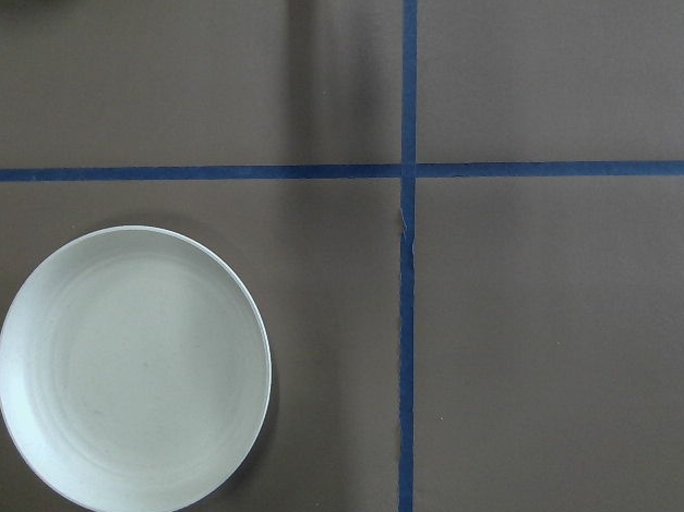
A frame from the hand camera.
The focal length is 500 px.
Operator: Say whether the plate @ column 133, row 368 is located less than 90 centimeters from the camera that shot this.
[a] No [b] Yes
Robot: b
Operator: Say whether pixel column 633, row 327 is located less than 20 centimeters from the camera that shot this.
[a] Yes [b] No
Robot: b
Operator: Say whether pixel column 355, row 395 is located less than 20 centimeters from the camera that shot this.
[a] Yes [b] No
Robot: b
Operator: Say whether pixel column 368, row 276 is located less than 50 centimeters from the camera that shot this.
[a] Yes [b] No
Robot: a
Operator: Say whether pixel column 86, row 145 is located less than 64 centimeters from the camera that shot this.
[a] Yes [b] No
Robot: a
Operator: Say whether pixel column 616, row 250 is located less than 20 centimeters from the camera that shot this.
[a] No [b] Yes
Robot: a
